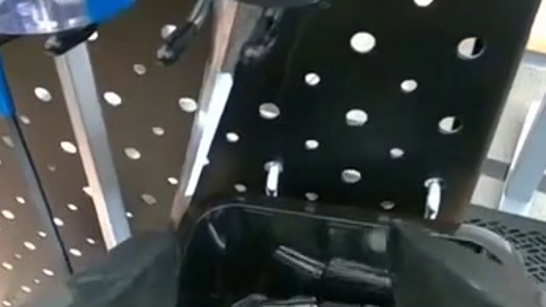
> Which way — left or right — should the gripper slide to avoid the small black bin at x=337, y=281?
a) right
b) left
b
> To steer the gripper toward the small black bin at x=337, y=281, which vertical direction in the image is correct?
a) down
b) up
a
